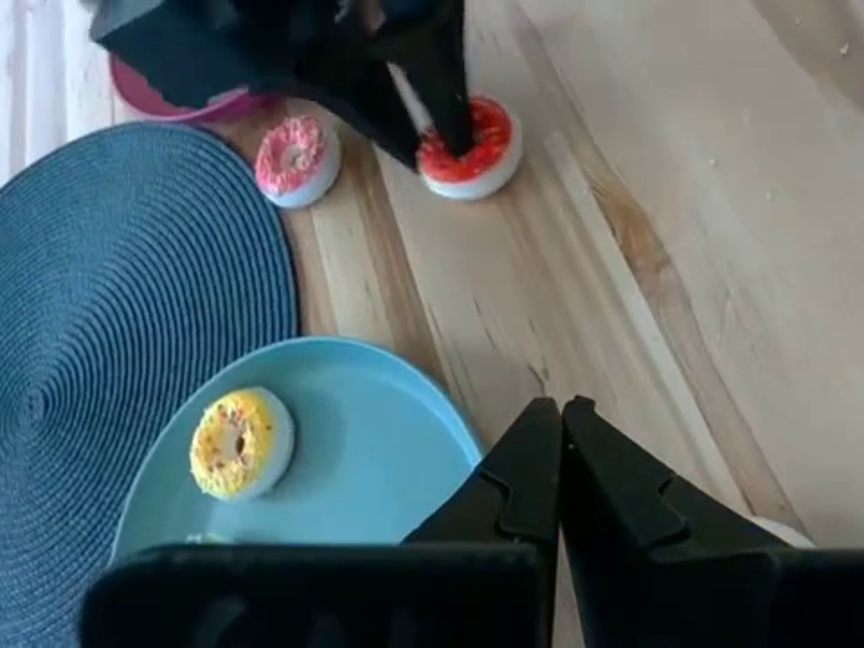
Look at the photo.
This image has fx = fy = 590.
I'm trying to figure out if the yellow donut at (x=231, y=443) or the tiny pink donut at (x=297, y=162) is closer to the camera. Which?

The yellow donut

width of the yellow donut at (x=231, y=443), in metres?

0.046 metres

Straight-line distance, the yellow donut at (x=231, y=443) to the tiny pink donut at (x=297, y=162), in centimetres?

14.2 centimetres

